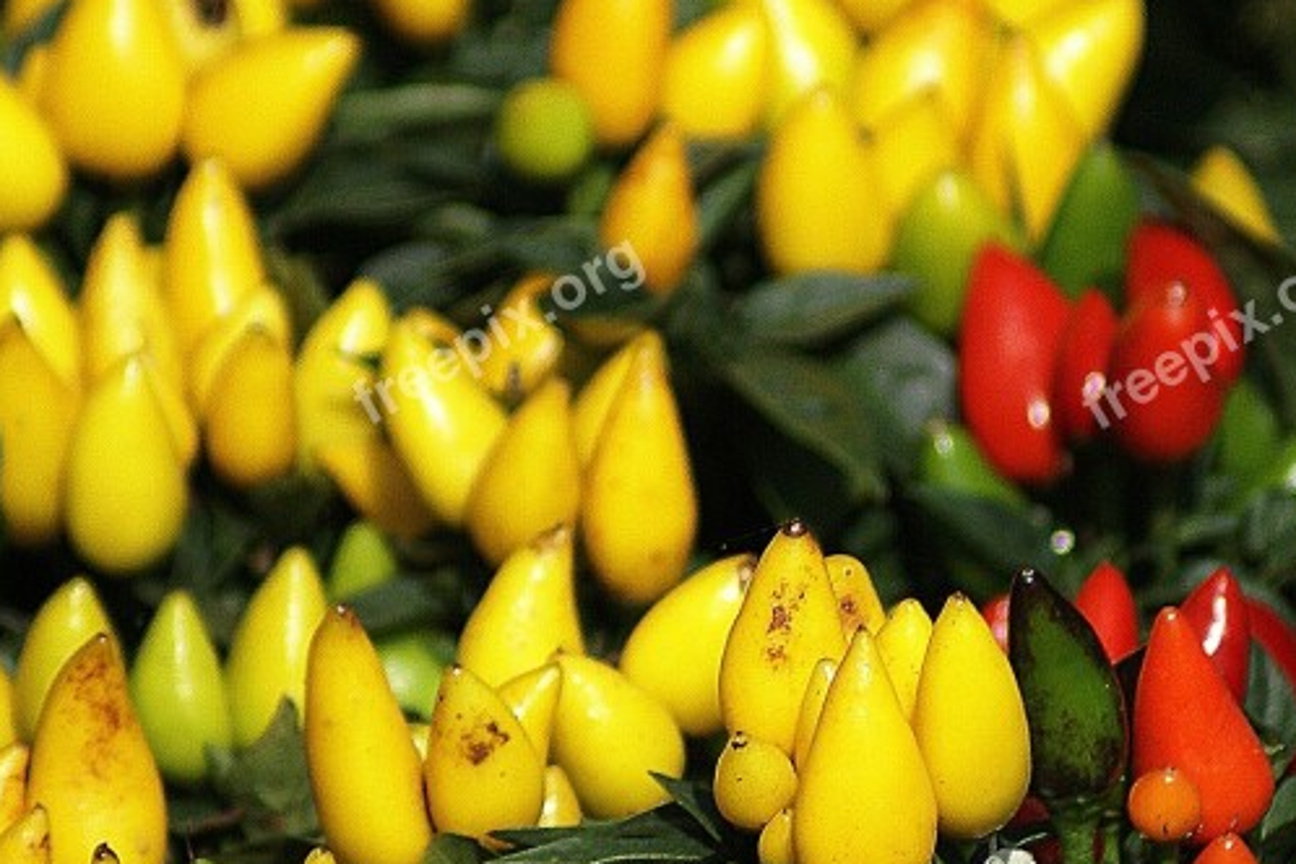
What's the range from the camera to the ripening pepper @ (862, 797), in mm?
Approx. 377 mm.
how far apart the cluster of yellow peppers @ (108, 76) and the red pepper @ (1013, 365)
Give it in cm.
Approx. 12.2 cm.
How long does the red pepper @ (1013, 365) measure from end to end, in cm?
Approx. 3.0 cm.
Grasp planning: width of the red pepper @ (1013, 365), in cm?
Approx. 1.2 cm.
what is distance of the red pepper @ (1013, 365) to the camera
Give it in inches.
Approx. 18.8 in.
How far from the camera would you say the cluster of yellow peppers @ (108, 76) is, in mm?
Approx. 493 mm.
